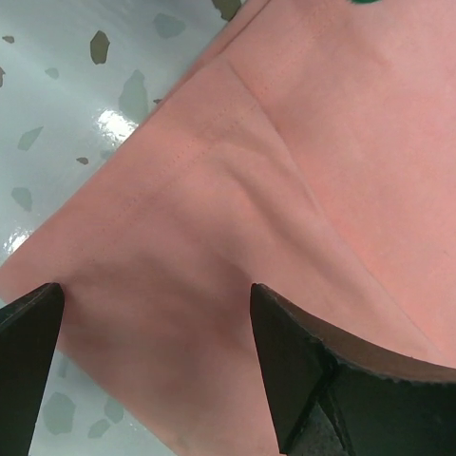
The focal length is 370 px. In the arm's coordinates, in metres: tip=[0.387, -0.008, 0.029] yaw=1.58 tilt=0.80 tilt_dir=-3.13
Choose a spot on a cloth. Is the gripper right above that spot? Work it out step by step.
Cloth: pixel (303, 166)
Where the gripper would land: (156, 285)
Error right in the picture ≈ 0.064 m
Error up in the picture ≈ 0.052 m
Picture right, in the arm's axes = (cos(yaw), sin(yaw)) = (cos(1.58), sin(1.58)) = (-0.009, 1.000)
Picture up, in the arm's axes = (-sin(yaw), cos(yaw)) = (-1.000, -0.009)
Move = error right × picture right + error up × picture up = 0.064 × (-0.009, 1.000) + 0.052 × (-1.000, -0.009) = (-0.053, 0.064) m
Target = tip + move = (0.387, -0.008) + (-0.053, 0.064) = (0.334, 0.056) m
Distance to move = √((-0.053)² + 0.064²) = 0.083 m
Lined up (within 0.02 m)? 0.083 ≥ 0.02, so no
